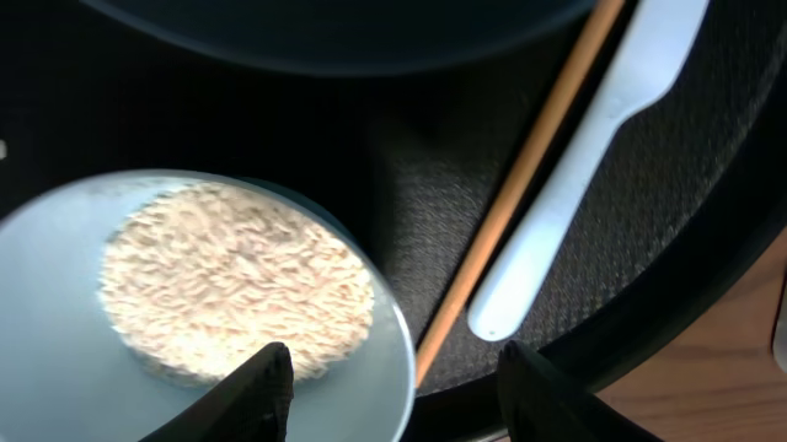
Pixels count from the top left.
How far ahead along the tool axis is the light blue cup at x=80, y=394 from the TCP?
0.8 in

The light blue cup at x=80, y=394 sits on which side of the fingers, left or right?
Left

